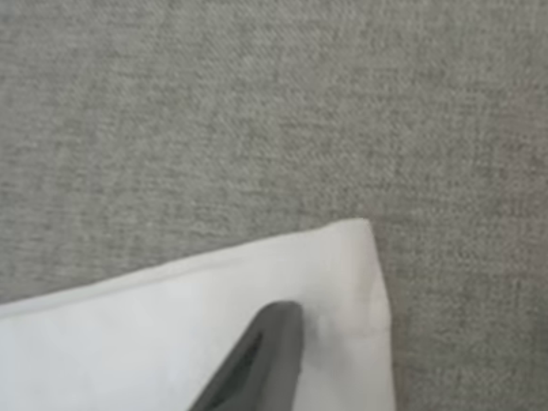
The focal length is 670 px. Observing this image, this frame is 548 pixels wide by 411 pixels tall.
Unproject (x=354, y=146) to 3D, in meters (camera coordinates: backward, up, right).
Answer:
(-0.115, 0.010, 0.014)

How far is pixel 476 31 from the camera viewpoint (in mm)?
112

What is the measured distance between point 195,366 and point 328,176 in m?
0.038

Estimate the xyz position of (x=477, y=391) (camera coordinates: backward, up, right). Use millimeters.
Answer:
(-97, -29, 31)

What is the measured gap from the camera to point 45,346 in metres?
0.126

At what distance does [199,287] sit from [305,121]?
0.109ft

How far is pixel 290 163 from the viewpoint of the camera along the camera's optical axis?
11.9 cm

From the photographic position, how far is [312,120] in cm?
11.9

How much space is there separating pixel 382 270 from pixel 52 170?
6.6 cm

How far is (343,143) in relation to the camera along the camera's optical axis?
11.6 centimetres

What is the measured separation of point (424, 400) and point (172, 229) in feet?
0.174

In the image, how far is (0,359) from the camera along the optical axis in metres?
0.129

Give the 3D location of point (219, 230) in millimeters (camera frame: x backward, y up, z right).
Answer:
(-120, -5, -9)

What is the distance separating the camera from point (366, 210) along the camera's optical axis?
0.111 meters

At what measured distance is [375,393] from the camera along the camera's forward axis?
10.3 centimetres

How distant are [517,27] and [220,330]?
0.232 ft

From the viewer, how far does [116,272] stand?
0.126 metres
